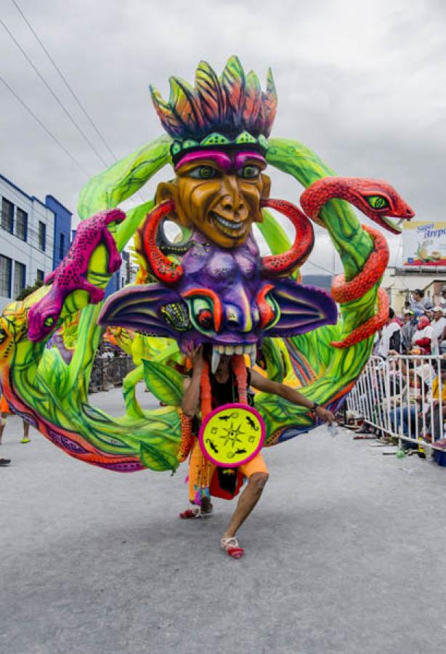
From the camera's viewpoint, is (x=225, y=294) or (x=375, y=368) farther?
(x=375, y=368)

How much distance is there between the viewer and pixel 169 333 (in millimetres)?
3770

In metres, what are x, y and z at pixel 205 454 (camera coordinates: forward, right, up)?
(3.56, -0.11, -0.79)

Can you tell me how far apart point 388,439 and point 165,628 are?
5826 millimetres

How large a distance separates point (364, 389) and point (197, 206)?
598cm

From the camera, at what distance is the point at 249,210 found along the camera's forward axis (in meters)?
3.69

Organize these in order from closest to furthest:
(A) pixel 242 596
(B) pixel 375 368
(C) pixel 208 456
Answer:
(A) pixel 242 596, (C) pixel 208 456, (B) pixel 375 368

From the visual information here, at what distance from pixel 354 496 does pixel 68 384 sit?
2.66m

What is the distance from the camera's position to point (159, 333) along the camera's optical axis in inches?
148

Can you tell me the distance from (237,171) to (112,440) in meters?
1.88

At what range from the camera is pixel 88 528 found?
4.04 meters

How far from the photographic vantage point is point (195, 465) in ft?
13.0

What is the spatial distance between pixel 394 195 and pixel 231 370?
1.55m

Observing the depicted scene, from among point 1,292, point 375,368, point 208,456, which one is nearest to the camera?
point 208,456

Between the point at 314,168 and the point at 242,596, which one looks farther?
the point at 314,168

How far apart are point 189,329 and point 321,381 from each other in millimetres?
1203

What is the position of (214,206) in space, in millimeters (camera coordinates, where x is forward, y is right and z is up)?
(3572, -52, 751)

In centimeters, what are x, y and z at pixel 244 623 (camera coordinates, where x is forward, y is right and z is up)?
(262, 10, -135)

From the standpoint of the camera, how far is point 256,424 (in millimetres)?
3641

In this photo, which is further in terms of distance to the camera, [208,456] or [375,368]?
[375,368]

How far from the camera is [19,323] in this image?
3252mm

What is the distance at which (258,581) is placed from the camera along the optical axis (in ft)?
10.2

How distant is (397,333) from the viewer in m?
8.72
